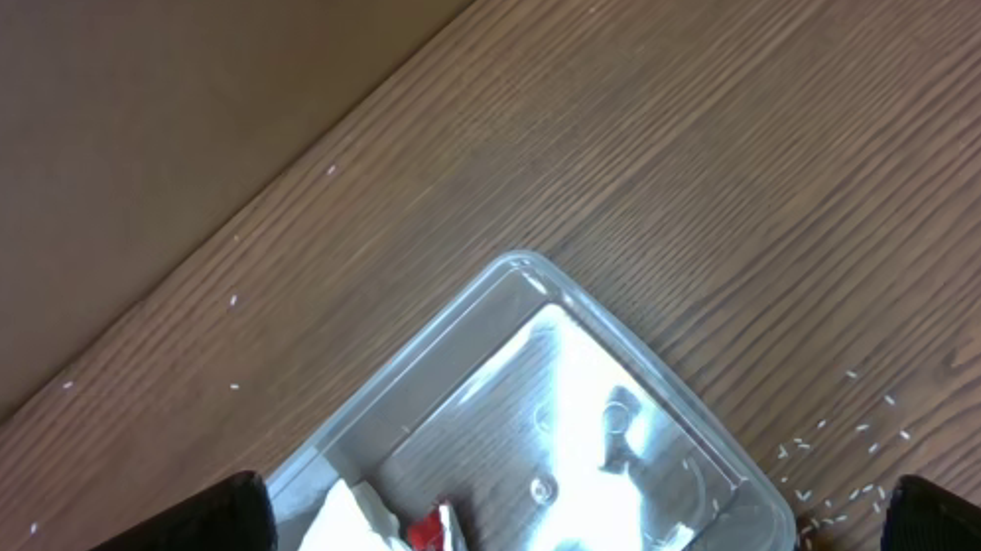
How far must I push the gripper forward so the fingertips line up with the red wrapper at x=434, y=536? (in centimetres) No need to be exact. About 18 cm, forward only.
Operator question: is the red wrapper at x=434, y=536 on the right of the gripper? No.
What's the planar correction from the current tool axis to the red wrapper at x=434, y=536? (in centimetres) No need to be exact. The gripper should go 8 cm to the left and 20 cm down.
